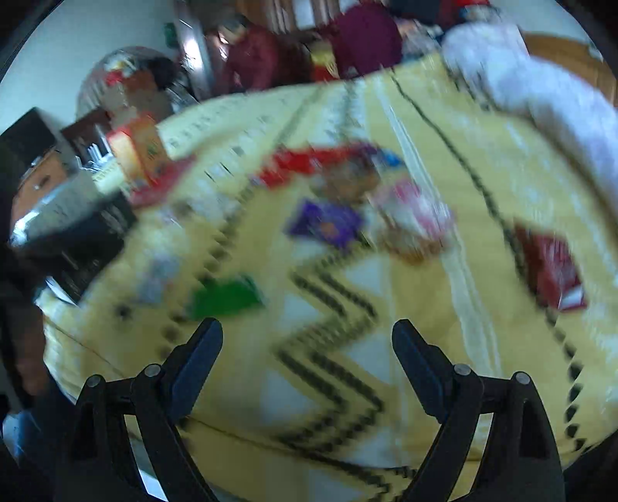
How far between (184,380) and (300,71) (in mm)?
1847

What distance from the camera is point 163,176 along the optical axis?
39.4 centimetres

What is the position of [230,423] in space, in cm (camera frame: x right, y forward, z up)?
(-5.4, 12.7, -11.3)

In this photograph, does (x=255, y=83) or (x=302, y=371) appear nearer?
(x=302, y=371)

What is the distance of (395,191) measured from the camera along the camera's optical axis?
0.826 ft

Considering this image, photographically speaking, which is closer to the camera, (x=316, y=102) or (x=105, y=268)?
(x=105, y=268)

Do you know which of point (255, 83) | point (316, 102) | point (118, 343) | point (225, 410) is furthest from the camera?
point (255, 83)

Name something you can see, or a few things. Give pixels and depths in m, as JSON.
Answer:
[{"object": "purple pack", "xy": [326, 222], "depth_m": 0.257}]

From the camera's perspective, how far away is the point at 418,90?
67.9 cm

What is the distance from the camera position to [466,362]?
13.1cm

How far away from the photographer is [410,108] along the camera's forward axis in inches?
20.48

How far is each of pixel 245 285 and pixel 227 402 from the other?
0.11 metres

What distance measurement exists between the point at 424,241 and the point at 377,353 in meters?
0.12

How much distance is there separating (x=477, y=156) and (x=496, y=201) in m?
0.14

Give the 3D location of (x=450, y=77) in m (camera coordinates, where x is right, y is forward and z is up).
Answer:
(0.633, 0.682, 0.803)

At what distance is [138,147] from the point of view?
1.015ft

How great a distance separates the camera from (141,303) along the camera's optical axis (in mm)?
210

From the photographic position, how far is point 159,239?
0.950 feet
